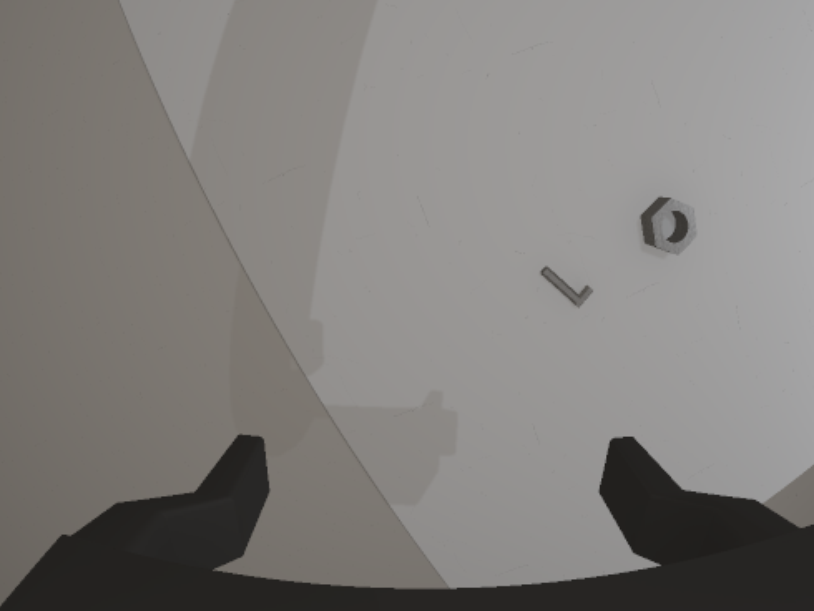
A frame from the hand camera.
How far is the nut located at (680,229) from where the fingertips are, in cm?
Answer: roughly 25.4 cm
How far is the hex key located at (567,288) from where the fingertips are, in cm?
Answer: roughly 20.6 cm
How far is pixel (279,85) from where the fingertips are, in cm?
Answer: roughly 24.8 cm
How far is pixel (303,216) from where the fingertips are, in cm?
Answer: roughly 21.0 cm
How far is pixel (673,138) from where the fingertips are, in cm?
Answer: roughly 27.4 cm
